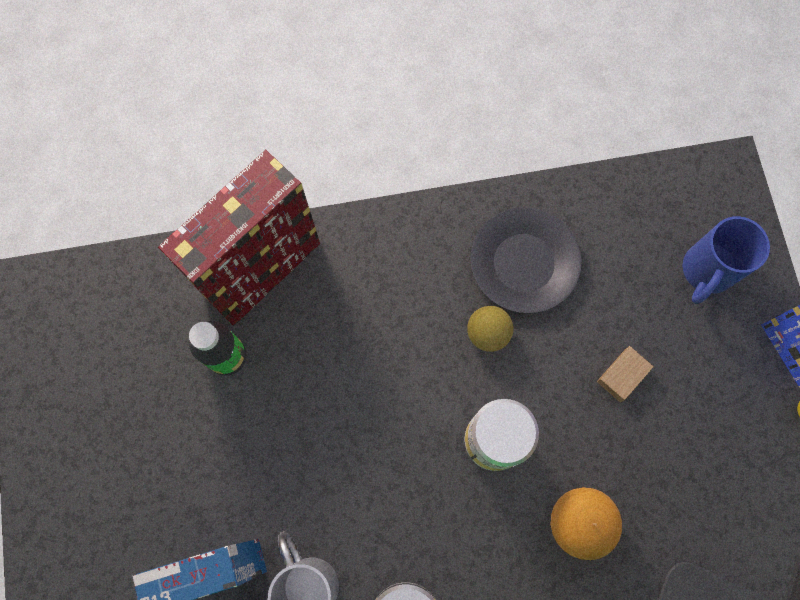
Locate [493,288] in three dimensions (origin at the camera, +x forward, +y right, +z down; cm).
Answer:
(101.4, 11.9, -1.5)

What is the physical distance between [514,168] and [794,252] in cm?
65.9

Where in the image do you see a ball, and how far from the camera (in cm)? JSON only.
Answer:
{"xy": [490, 328], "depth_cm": 95.7}

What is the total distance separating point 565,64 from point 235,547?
1.492 m

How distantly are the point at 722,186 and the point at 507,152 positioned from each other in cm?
84.1

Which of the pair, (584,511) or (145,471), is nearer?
(584,511)

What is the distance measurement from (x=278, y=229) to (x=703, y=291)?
0.508 metres

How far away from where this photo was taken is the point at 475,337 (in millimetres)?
967

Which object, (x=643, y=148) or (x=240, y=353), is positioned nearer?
(x=240, y=353)

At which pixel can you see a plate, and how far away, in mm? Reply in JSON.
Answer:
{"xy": [526, 260], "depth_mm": 1033}

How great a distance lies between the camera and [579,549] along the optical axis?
2.910 ft

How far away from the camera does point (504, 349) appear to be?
100.7cm

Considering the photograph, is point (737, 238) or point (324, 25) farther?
point (324, 25)

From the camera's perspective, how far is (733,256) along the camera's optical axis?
40.53 inches

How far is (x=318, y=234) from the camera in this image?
41.19 inches

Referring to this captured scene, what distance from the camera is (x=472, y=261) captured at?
40.02 inches

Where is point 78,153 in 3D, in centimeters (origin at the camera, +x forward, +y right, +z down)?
(186.2, -75.3, -34.3)

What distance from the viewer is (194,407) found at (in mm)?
989

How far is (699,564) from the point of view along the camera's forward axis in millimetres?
942
